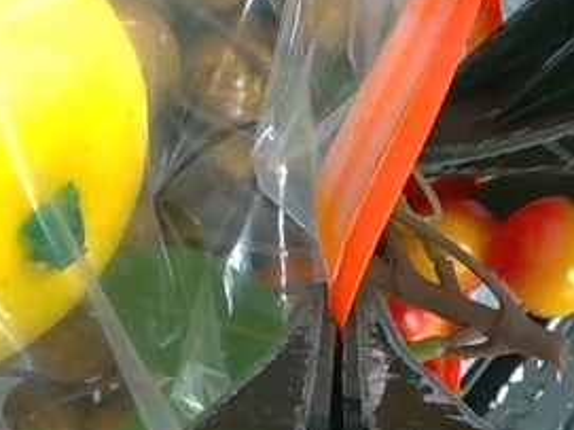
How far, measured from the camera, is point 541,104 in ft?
0.619

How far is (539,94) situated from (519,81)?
0.011 metres

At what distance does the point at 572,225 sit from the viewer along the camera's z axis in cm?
18.0

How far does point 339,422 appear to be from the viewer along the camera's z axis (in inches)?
3.55

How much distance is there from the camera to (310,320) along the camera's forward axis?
122 millimetres

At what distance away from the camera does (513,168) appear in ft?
0.587

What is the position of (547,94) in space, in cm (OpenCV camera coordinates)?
(6.1, -2.8, 18.9)

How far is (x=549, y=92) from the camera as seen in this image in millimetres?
189

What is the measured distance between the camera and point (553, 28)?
0.201m

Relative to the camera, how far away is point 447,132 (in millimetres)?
195

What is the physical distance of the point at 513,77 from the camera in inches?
7.91

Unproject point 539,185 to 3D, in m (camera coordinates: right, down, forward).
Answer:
(0.058, -0.007, 0.187)

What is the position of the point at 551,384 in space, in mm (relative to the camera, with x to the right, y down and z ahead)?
(123, 78, 376)
